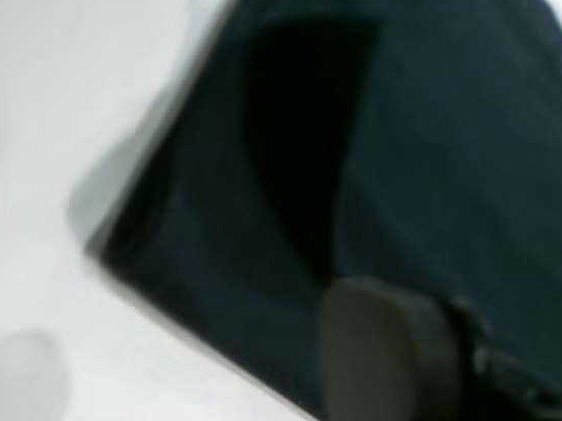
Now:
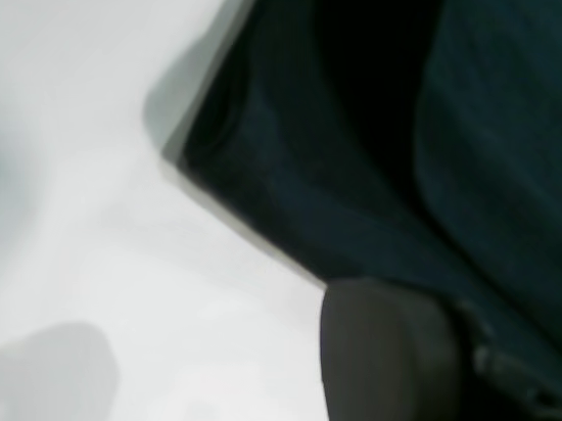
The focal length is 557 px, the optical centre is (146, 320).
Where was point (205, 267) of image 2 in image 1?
[125, 359]
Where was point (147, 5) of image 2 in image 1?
[77, 102]
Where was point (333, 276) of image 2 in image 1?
[255, 367]
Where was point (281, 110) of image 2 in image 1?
[207, 205]
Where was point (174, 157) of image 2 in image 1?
[97, 253]
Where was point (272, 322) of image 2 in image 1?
[191, 413]
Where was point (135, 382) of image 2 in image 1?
out of view
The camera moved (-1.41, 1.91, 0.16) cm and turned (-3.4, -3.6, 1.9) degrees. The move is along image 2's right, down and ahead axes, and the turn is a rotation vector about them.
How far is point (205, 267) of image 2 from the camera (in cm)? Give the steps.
Same point in image 1: (125, 359)
Lens distortion: small
Corrected for the turn = (125, 359) rotated by (3.4, 3.6, -1.9) degrees = (161, 326)
Disparity in y = 326 - 267 = 59 px
Pixels from centre = 326 - 320 = 6 px
Depth = (focal length * move down - pixels from centre * move ahead) / disparity = (557 * 1.91 - 6 * 0.16) / 59 = (1063.87 - 0.96) / 59 = 1062.91 / 59 = 18.0 cm
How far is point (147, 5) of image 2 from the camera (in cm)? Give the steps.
Same point in image 1: (77, 102)
Lens distortion: small
Corrected for the turn = (77, 102) rotated by (3.4, 3.6, -1.9) degrees = (103, 66)
Disparity in y = 66 - 5 = 61 px
Pixels from centre = 66 - 320 = -254 px
Depth = (focal length * move down - pixels from centre * move ahead) / disparity = (557 * 1.91 - (-254) * 0.16) / 61 = (1063.87 - (-40.64)) / 61 = 1104.51 / 61 = 18.1 cm
